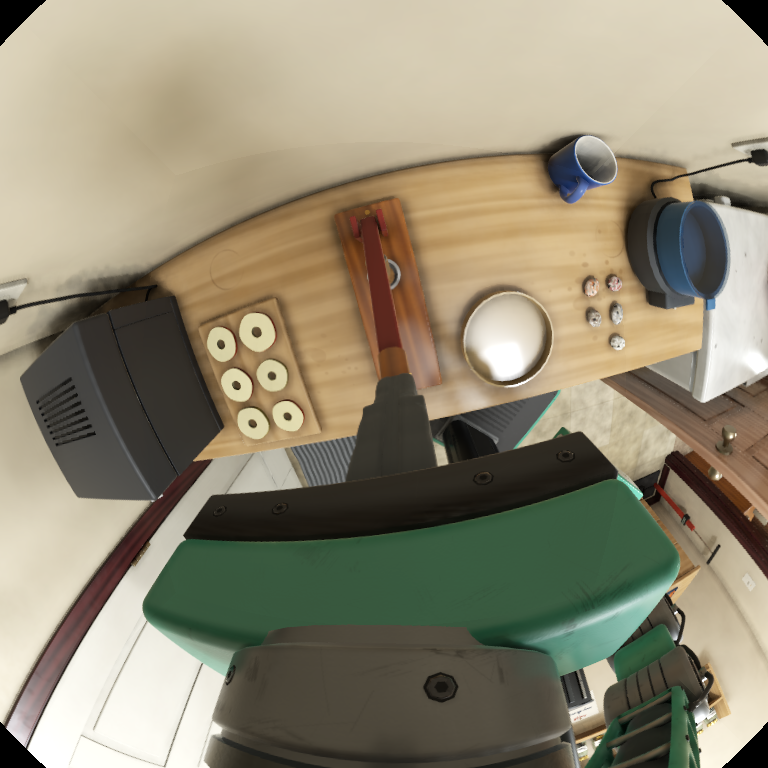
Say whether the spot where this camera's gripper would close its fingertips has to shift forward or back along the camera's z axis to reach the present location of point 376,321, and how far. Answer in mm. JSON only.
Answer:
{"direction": "forward", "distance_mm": 81}

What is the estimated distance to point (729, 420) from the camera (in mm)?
544

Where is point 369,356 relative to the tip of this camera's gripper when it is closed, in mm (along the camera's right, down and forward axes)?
(-32, -50, 313)

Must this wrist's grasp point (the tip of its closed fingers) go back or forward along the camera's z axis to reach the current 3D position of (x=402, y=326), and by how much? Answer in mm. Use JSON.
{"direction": "forward", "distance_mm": 275}

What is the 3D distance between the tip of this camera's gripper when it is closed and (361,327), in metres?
0.315

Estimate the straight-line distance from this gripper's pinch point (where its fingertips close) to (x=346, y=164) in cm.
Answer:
33.2

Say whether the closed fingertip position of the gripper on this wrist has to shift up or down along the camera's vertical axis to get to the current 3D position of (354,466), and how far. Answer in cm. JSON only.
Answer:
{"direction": "down", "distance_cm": 2.2}

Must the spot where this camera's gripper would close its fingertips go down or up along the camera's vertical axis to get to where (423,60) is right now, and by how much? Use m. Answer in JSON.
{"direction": "up", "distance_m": 0.240}

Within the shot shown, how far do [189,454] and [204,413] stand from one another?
0.302ft

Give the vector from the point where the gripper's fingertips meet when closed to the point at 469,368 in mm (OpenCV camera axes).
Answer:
(133, -32, 313)

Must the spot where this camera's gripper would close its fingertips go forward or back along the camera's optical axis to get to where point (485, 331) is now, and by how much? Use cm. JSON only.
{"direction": "forward", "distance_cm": 28.6}

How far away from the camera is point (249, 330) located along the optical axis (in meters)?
0.468

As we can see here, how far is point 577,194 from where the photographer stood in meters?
0.314

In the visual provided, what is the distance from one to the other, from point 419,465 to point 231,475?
1213 millimetres

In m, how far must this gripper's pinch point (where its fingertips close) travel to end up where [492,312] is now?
0.340

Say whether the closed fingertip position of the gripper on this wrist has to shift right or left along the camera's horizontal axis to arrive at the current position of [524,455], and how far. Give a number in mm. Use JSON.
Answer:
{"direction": "right", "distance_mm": 25}

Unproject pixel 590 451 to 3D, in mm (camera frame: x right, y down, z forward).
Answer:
(49, 16, 60)

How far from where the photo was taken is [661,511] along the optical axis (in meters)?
1.526

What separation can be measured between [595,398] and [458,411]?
135.6cm

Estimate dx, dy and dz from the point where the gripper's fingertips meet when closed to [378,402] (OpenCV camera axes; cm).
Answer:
(-1.2, 0.3, -3.8)
